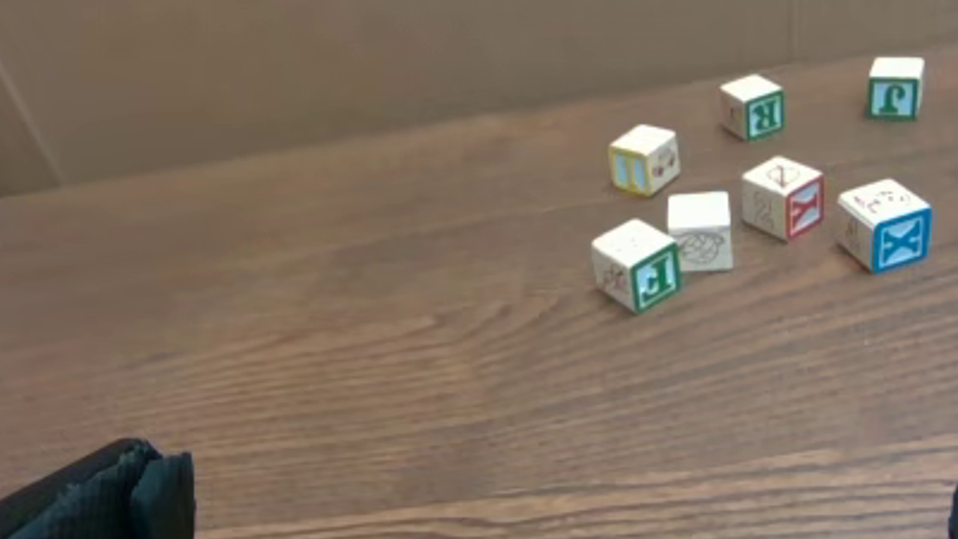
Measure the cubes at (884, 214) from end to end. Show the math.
Physical size ≈ 4.4 cm
Opposite edges: (883, 180), (888, 269)
Size in pixels = √((888 − 883)² + (269 − 180)²) = 89 px
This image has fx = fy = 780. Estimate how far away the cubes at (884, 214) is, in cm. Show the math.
Distance from the camera = focal length × physical size / size in pixels = 780 × 4.4 / 89 = 38.6 cm
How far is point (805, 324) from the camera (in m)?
0.35
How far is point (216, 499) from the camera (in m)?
0.33
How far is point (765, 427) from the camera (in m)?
0.31
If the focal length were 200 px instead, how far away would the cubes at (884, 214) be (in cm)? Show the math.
Distance from the camera = focal length × physical size / size in pixels = 200 × 4.4 / 89 = 9.9 cm
